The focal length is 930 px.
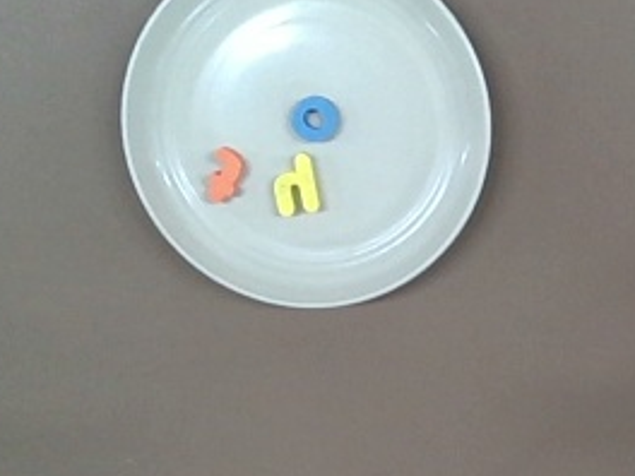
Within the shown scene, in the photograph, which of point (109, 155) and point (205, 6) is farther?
point (109, 155)

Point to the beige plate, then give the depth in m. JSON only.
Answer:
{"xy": [383, 70], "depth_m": 0.522}

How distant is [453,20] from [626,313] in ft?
0.66

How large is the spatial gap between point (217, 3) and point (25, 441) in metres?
0.29

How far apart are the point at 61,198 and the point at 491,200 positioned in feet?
0.81

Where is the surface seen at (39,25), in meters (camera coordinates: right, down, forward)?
(-0.150, -0.117, 0.550)

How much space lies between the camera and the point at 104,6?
0.54 m

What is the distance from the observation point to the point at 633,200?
1.715 feet

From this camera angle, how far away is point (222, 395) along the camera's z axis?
0.58 metres

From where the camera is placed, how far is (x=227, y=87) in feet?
1.76

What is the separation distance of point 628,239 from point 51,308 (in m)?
0.34

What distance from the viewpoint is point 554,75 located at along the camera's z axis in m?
0.52

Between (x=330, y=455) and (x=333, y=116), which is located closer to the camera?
(x=333, y=116)

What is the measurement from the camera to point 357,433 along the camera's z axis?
57.3 cm

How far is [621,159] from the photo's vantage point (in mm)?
519

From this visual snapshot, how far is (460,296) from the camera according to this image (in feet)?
1.79

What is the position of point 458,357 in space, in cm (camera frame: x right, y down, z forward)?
(8.5, 7.2, 55.4)
